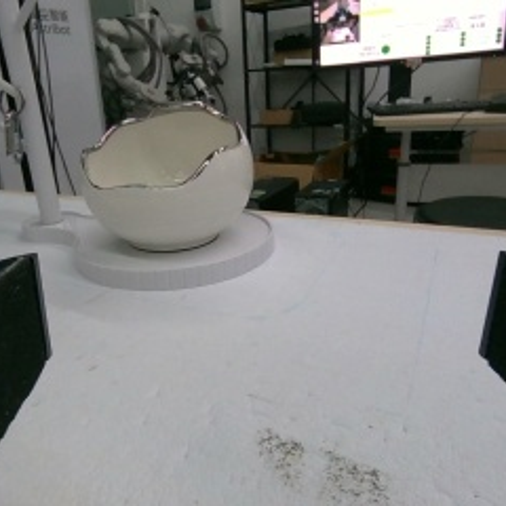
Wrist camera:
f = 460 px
How far away does the bowl at [167, 165] sit from the point where this was shot? [centimetres] -> 40.2
How wide should I open the fingers to get around the bowl at [167, 165]? [centimetres] -> 12.6
